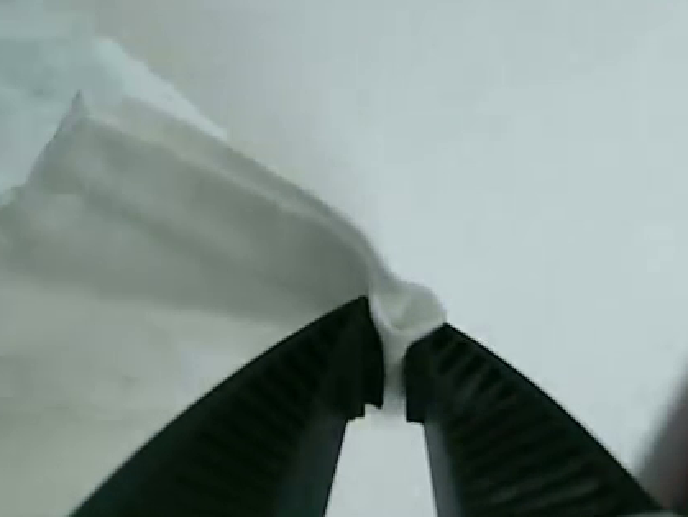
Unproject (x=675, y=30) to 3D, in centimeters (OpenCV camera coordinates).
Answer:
(15.6, -10.8, 33.1)

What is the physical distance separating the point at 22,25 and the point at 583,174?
23.8 centimetres

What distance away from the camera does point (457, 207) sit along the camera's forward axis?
0.317 m

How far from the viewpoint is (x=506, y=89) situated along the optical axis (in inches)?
12.72

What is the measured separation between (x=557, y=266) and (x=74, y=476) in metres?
0.207

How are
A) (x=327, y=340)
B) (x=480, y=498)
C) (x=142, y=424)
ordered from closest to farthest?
(x=480, y=498) → (x=327, y=340) → (x=142, y=424)

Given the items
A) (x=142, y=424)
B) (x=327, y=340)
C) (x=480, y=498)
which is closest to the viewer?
(x=480, y=498)

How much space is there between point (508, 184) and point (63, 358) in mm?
187

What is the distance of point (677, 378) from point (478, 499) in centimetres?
26.4

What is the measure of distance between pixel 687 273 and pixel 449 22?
0.156 m

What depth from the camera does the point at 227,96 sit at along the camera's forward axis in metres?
0.315

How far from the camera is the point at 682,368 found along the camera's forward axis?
12.44 inches

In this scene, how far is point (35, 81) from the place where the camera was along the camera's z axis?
284 mm

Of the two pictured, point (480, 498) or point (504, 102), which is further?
point (504, 102)

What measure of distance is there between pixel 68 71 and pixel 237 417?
0.729 ft

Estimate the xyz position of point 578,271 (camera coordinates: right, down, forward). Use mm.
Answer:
(103, 6, 317)

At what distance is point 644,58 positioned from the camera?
1.079ft

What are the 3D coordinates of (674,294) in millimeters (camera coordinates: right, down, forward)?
(147, 17, 319)

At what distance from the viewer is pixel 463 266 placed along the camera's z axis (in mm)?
314

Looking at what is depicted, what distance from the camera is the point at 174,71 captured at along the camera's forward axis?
314 mm

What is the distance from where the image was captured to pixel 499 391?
0.107 meters

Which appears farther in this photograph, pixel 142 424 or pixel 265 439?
pixel 142 424
